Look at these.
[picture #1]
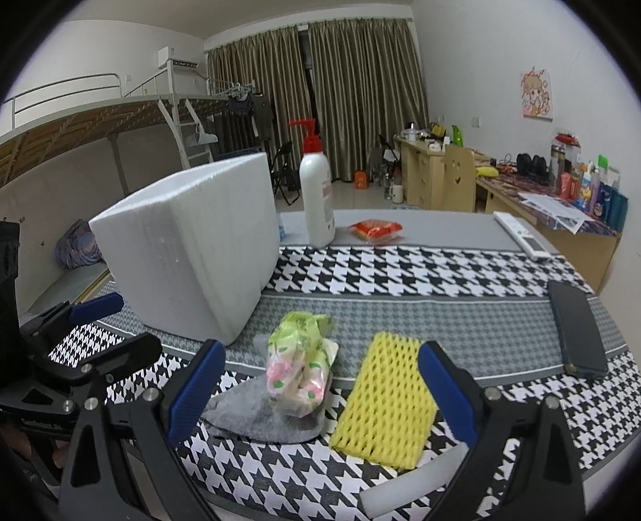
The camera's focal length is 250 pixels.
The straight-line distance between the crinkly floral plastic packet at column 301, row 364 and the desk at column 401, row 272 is 21 cm.
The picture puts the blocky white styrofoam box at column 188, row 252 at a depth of 17 cm.
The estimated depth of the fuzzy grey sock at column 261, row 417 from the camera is 16 cm.
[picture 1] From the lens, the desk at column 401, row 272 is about 32 cm away.
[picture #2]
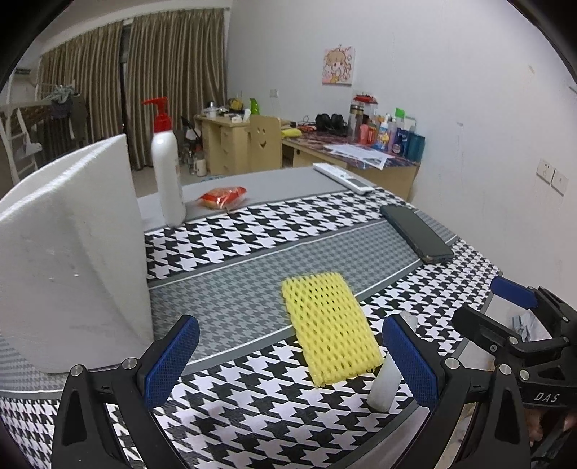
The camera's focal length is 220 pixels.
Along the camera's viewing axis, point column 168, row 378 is 7 cm out.
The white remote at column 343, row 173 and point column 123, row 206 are 47 cm apart.
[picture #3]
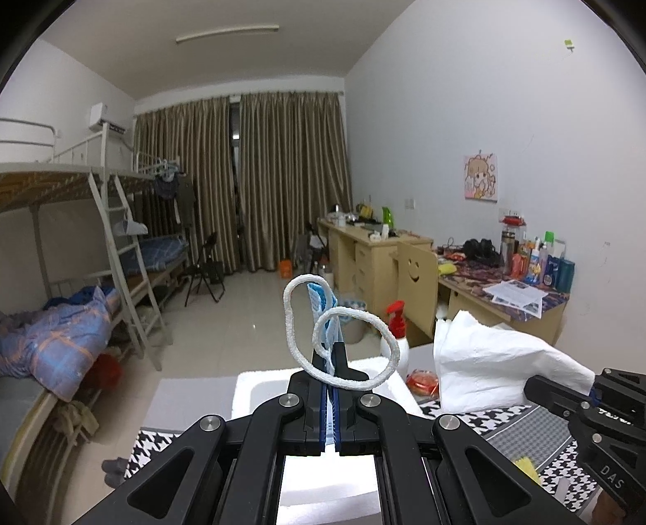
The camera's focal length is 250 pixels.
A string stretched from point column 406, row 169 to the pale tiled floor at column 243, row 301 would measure 220 cm.
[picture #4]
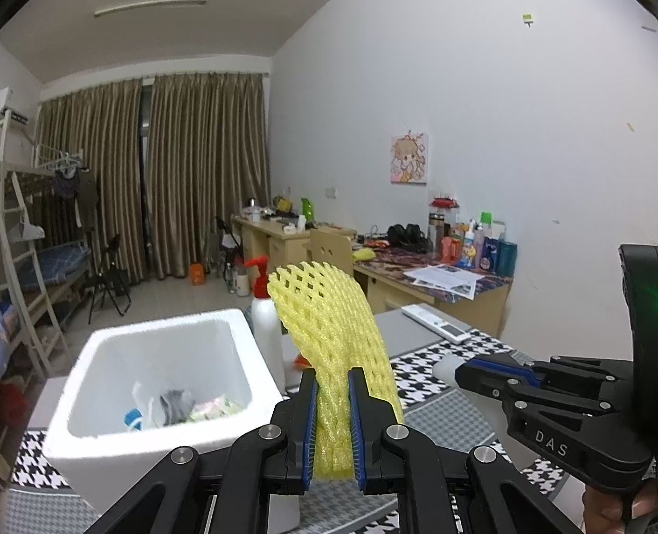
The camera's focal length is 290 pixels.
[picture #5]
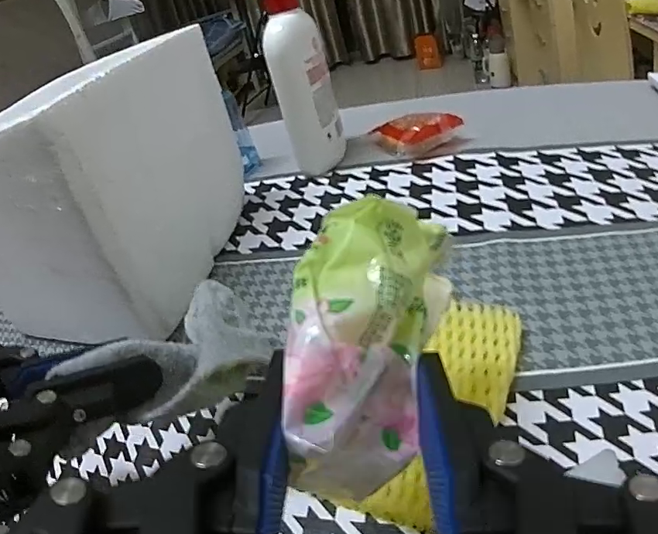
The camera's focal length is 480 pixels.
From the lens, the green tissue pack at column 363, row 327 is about 11 cm away.
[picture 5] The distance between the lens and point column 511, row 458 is 8 cm.
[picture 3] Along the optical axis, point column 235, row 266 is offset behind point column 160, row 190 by 141 cm.
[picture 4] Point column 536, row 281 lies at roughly 100 cm from the camera.
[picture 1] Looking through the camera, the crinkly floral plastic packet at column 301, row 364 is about 16 cm away.
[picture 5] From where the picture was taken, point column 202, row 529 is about 7 cm away.
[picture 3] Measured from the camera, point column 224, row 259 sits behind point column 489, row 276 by 261 cm.
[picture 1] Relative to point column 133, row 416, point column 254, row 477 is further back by 7 cm.
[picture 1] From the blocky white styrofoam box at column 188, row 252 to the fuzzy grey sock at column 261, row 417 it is 14 cm.
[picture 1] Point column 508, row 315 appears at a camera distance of 22 cm.
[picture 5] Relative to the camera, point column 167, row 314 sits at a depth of 29 cm.
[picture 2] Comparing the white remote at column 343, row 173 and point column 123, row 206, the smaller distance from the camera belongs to point column 123, row 206.
